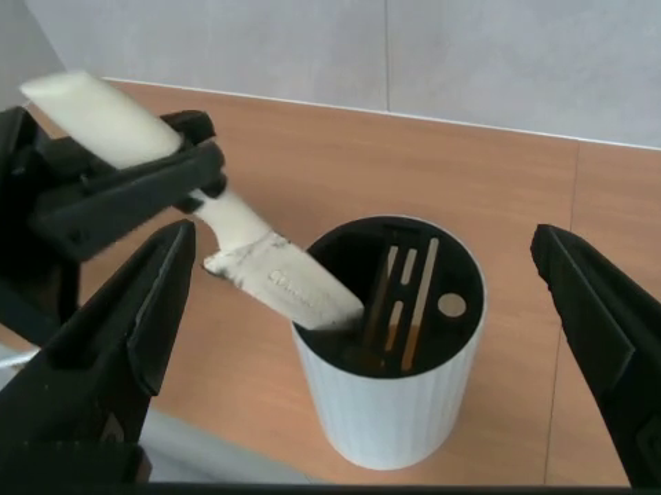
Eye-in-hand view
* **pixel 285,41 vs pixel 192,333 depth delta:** 20.1 cm
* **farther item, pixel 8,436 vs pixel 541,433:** Pixel 541,433
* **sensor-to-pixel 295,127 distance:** 82.8 cm
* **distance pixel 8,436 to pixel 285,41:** 80.2 cm
